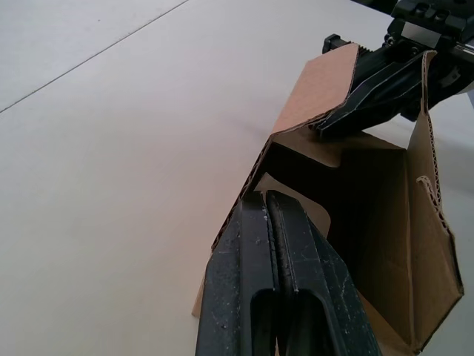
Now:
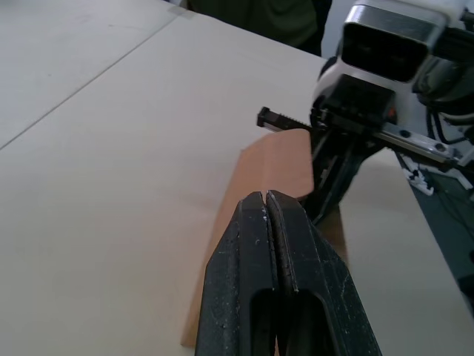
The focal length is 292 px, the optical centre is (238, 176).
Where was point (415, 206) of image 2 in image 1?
out of view
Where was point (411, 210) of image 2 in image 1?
out of view
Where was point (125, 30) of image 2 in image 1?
out of view
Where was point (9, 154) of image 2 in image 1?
[58, 100]
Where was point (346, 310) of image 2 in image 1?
on the gripper
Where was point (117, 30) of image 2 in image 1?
out of view
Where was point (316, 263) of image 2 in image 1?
on the gripper
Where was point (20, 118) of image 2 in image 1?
[73, 65]
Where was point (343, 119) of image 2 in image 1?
moved
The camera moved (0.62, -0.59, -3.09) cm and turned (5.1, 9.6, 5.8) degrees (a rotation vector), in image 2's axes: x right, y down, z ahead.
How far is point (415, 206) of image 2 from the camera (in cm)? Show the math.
Match in image 1: out of view, so can't triangulate
Estimated depth ~ 31.9 cm
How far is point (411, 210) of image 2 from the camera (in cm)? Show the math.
Match in image 1: out of view, so can't triangulate
Estimated depth ~ 31.2 cm
